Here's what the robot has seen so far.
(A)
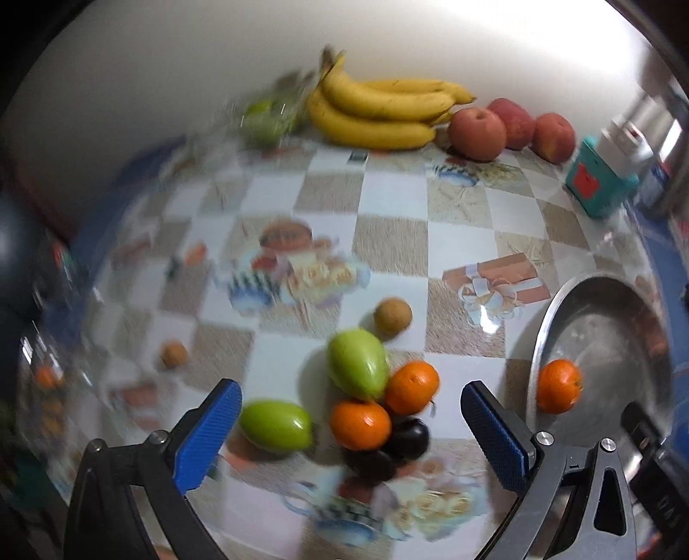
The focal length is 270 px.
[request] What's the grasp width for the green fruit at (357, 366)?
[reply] 1.5 inches
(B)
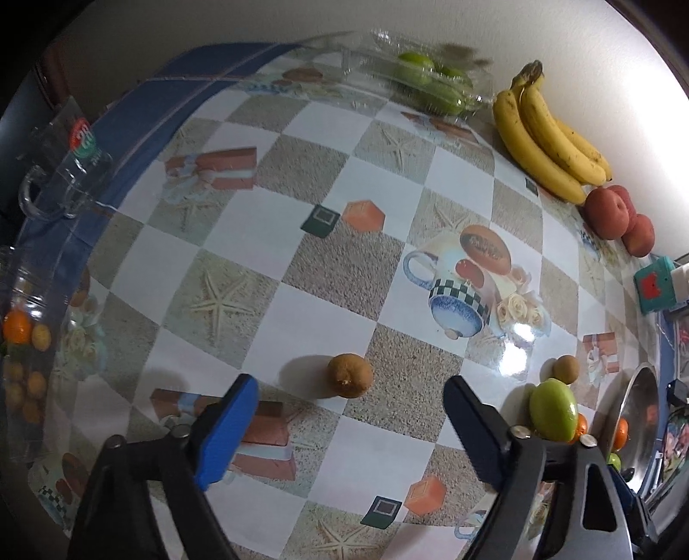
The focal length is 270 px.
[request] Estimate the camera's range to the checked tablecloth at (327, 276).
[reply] 6.8 inches
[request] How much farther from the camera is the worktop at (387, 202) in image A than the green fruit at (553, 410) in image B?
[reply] 4.4 inches
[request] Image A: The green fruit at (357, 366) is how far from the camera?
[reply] 5.9 inches
